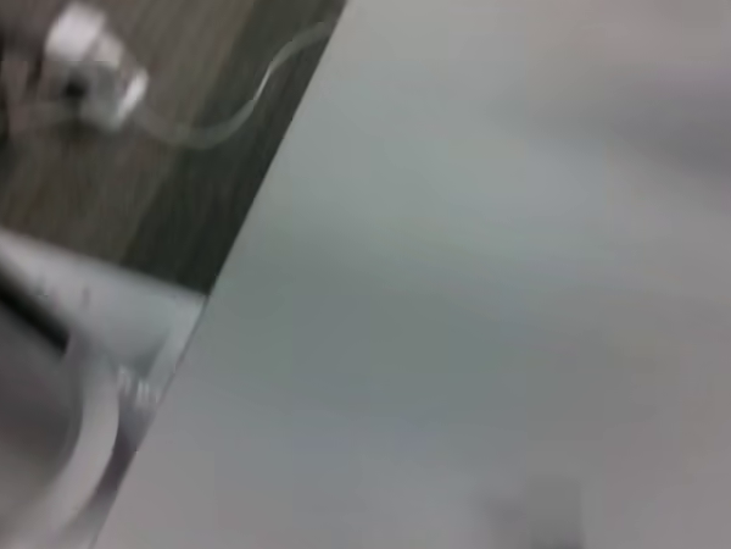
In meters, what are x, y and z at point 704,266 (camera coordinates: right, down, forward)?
(0.118, -0.003, 0.256)

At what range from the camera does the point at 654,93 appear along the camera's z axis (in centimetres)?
28.5

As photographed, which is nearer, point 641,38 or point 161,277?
point 641,38

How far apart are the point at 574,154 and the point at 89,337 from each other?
1.705 ft

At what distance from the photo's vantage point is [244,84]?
1.304 m

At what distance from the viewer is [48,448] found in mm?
628

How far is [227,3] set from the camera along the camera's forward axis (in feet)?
4.514

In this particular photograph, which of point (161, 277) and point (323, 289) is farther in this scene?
point (161, 277)

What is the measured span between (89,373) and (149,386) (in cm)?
12.8

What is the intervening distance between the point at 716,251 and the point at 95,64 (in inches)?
45.63

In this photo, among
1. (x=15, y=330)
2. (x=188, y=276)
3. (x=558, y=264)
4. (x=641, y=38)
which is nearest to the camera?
(x=558, y=264)

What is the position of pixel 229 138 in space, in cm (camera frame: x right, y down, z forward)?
(-23.0, -23.1, 126.0)

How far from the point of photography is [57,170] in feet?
4.111

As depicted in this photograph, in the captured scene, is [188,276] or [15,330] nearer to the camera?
[15,330]

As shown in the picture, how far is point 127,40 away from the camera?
1354 mm

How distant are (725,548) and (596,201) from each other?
12.1 centimetres

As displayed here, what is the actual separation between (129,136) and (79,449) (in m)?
0.746

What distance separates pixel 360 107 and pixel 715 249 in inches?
5.58

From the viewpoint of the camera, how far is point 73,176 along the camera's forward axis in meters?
1.246

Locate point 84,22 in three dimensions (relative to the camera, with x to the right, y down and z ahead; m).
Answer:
(-0.454, -0.407, 1.216)

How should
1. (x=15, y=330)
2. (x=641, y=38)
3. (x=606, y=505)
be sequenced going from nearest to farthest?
(x=606, y=505) < (x=641, y=38) < (x=15, y=330)

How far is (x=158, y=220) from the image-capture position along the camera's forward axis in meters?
1.198

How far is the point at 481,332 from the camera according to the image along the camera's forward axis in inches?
9.98
